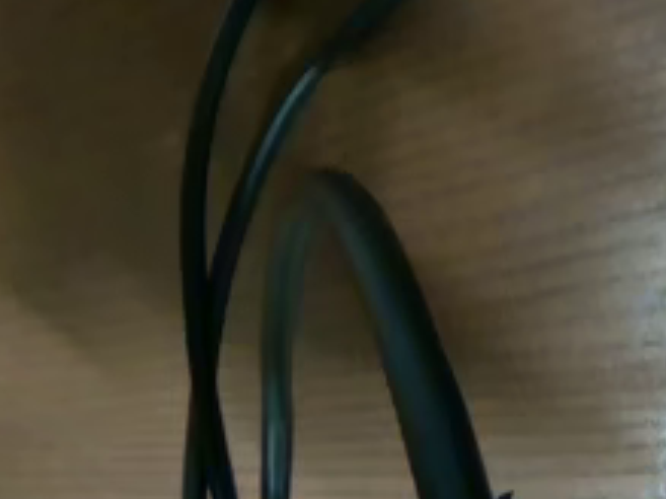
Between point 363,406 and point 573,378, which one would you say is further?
point 363,406

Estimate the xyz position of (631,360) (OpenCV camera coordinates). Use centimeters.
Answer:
(5.0, 1.9, 16.0)

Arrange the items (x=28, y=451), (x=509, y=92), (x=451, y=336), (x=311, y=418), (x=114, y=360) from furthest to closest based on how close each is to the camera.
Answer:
(x=28, y=451) > (x=114, y=360) > (x=311, y=418) > (x=451, y=336) > (x=509, y=92)

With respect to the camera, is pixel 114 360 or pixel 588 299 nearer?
pixel 588 299

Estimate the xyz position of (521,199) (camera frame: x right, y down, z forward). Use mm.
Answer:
(32, -8, 163)

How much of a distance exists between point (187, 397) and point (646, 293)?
117 mm

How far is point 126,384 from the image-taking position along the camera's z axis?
9.63 inches

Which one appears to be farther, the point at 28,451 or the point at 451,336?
the point at 28,451

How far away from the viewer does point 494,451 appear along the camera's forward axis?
184 mm

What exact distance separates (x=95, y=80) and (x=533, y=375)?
0.11m

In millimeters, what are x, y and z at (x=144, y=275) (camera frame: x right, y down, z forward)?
(-40, 6, 227)

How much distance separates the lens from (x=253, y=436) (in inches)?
8.82

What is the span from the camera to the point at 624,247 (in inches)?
6.05

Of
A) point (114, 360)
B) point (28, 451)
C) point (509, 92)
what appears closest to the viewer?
point (509, 92)

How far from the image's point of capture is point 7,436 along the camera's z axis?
28.4cm

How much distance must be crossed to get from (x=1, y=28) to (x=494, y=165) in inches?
4.76

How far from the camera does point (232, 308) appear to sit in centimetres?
21.4

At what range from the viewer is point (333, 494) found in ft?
0.70

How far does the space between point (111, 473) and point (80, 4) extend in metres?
0.12

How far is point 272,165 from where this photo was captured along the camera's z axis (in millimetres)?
194

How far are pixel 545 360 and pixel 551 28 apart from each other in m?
0.06

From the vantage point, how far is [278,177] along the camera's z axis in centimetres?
19.4

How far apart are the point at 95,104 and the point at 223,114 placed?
0.115 feet
